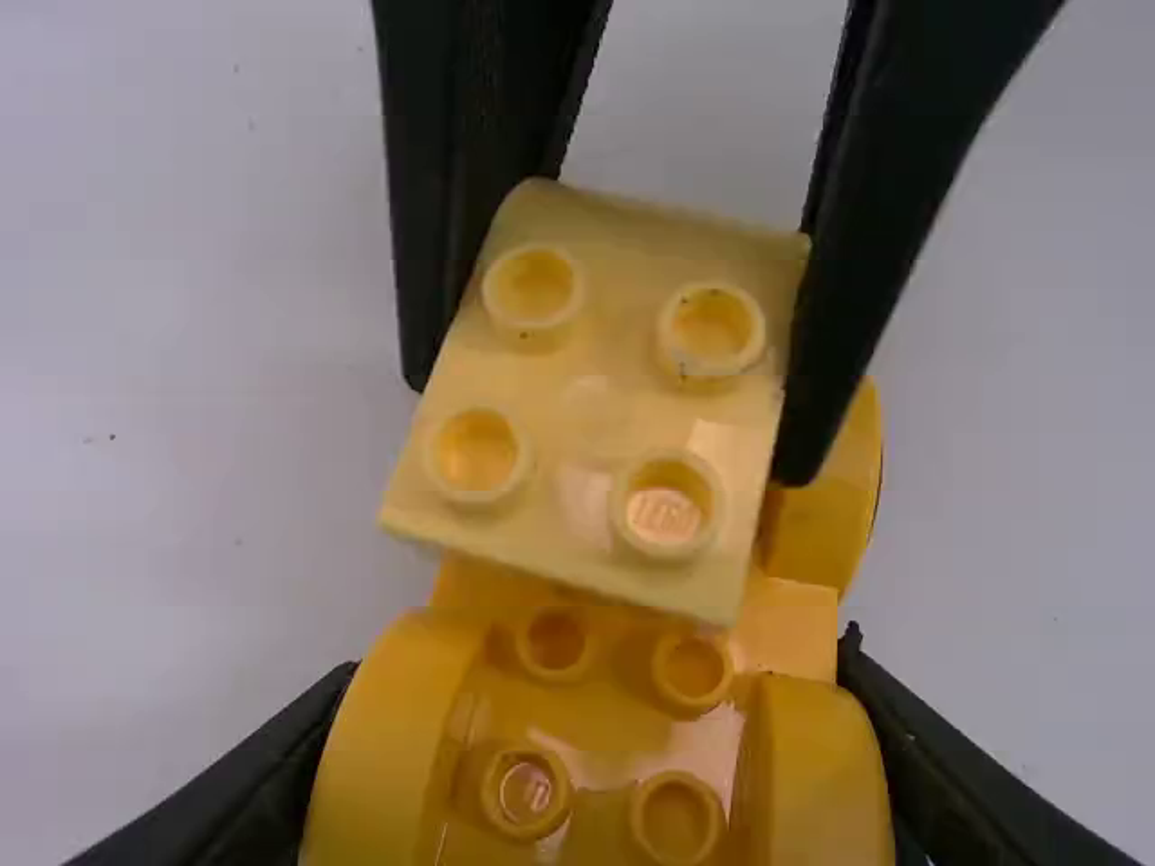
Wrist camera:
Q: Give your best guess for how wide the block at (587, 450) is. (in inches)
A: 1.3 inches
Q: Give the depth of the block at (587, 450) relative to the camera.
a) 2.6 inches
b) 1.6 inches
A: a
